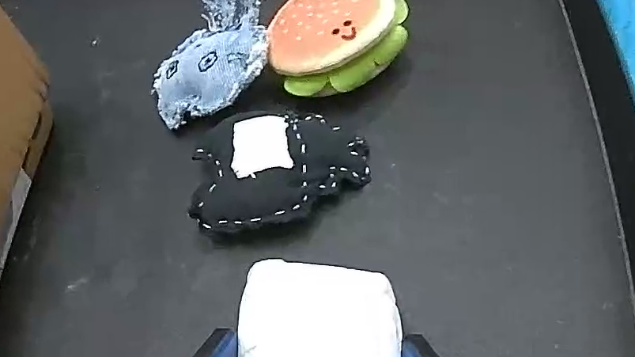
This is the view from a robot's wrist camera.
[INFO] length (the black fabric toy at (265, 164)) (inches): 2.5
